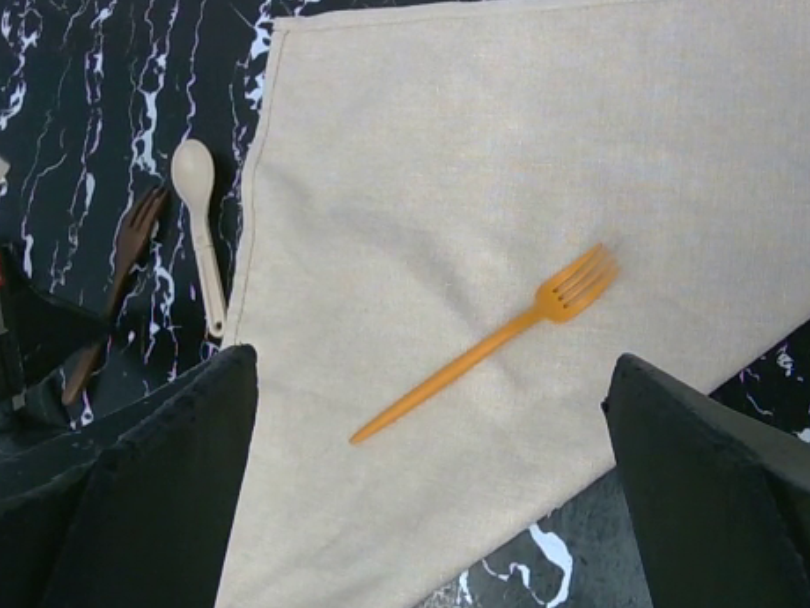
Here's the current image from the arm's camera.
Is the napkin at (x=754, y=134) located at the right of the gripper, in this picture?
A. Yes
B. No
A
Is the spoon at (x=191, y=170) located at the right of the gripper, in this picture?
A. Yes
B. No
B
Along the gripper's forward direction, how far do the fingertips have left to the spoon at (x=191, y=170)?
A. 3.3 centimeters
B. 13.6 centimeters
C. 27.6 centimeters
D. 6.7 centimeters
C
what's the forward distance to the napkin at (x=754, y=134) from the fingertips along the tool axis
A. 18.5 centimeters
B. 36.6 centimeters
A
